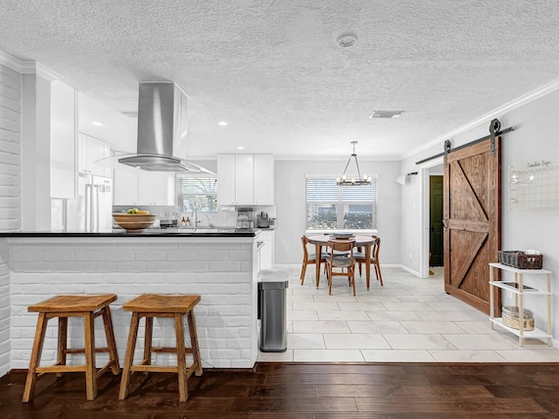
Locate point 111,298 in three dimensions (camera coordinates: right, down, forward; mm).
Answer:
(-1193, 630, 2414)

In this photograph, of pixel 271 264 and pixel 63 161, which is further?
pixel 271 264

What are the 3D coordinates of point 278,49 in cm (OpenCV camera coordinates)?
(0, -111, 231)

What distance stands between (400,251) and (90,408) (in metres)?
6.08

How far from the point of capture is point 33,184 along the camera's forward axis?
8.85 feet

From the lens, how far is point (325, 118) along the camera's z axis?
4.08m

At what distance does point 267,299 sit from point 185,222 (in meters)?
4.46

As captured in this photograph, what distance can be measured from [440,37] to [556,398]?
8.13ft

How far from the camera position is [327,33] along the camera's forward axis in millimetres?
2092

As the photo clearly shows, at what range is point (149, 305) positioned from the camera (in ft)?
7.23

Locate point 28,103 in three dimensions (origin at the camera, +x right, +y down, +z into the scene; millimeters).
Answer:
(-1960, -832, 2687)

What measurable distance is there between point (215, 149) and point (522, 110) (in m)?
4.63

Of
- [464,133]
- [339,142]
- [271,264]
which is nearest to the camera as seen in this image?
[464,133]

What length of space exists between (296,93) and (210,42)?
115cm

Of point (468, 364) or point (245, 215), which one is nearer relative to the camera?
point (468, 364)

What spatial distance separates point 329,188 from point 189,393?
533cm

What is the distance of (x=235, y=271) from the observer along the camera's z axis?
2565mm

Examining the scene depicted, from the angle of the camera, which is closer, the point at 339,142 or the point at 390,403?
the point at 390,403

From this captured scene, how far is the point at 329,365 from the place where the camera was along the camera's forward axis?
2.61 metres

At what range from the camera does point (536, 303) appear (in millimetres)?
3080

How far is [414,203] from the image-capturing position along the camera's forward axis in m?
6.09

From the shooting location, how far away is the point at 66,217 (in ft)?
14.7

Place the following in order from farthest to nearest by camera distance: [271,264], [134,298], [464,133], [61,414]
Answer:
[271,264]
[464,133]
[134,298]
[61,414]
